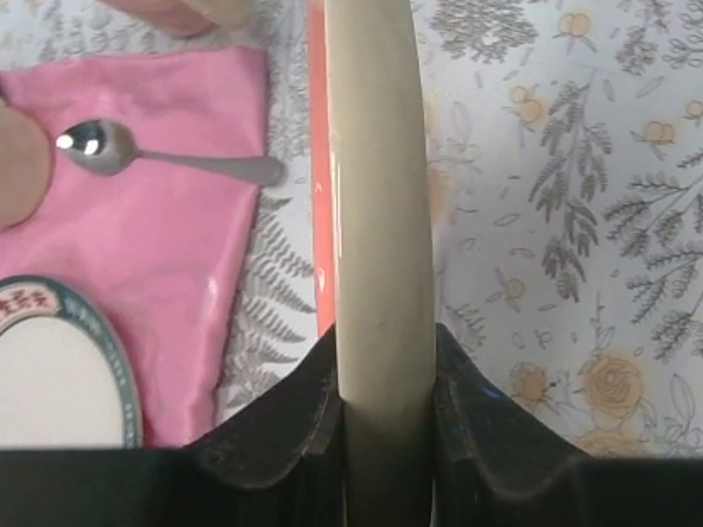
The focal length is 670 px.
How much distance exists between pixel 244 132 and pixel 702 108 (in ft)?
0.812

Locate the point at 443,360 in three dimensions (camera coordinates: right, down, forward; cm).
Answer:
(1.6, 1.7, 11.4)

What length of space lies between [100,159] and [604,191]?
0.312 meters

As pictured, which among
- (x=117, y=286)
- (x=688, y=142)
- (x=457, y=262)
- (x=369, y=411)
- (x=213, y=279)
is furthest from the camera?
(x=117, y=286)

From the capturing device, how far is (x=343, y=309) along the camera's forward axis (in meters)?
0.098

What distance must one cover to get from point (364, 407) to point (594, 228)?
0.796 feet

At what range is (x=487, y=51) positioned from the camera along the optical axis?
0.338 meters

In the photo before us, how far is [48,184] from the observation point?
18.62 inches

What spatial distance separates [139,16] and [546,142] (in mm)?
251

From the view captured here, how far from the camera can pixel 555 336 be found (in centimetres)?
31.6

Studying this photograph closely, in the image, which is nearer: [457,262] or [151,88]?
[457,262]

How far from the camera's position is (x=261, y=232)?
397 mm

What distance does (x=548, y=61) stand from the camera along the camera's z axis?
0.323 meters

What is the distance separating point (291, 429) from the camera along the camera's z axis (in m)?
0.086

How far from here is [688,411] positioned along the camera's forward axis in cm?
28.7

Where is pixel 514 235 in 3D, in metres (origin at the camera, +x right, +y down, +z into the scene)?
(0.082, -0.014, 0.327)

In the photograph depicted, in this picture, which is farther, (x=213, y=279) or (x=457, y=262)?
(x=213, y=279)

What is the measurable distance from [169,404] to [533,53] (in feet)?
0.931

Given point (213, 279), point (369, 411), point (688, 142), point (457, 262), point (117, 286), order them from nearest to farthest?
1. point (369, 411)
2. point (688, 142)
3. point (457, 262)
4. point (213, 279)
5. point (117, 286)

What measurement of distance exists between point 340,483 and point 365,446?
1.0cm

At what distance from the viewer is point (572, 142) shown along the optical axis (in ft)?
1.037

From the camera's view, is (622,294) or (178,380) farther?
(178,380)

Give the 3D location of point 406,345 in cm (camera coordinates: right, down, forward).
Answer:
(0.8, 1.2, 9.9)
